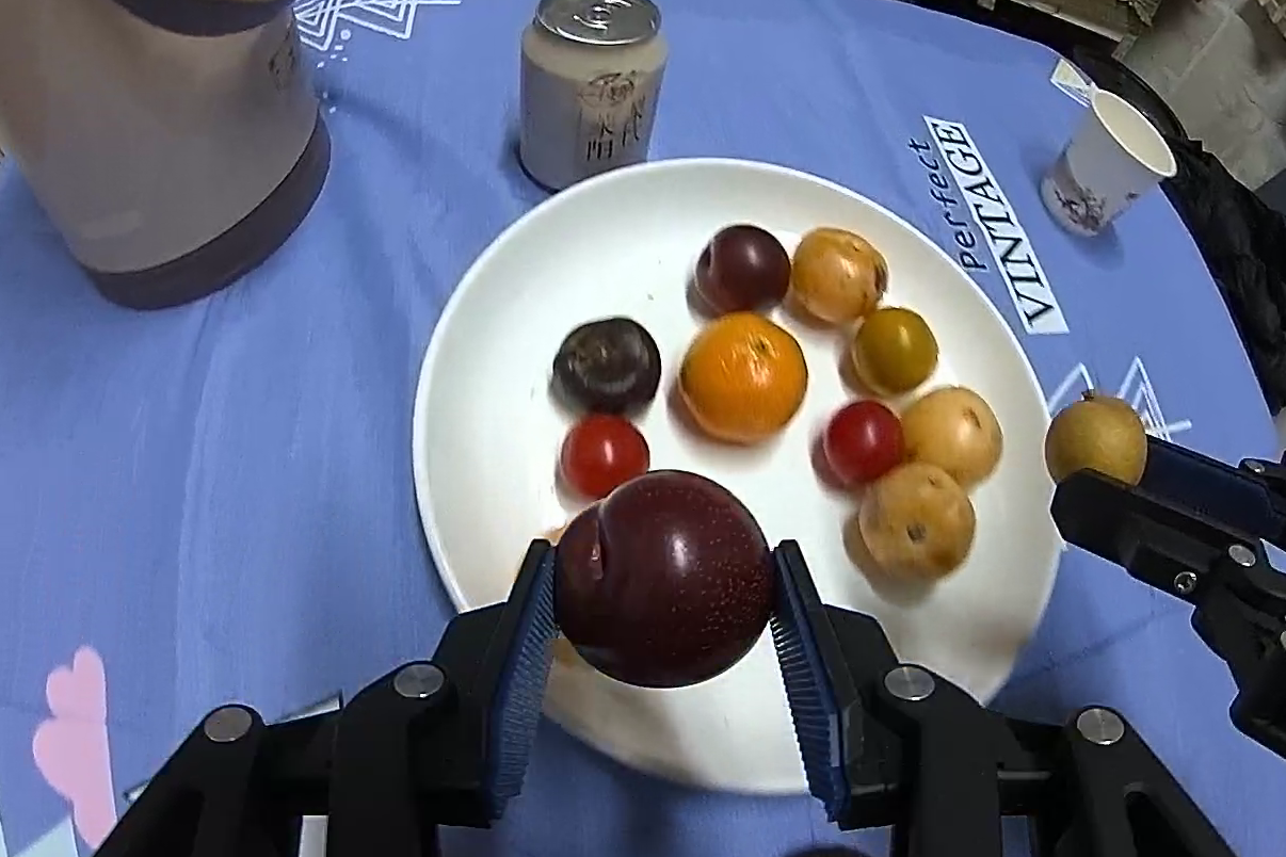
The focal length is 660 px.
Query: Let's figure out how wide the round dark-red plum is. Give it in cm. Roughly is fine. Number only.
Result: 4
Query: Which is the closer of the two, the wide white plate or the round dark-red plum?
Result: round dark-red plum
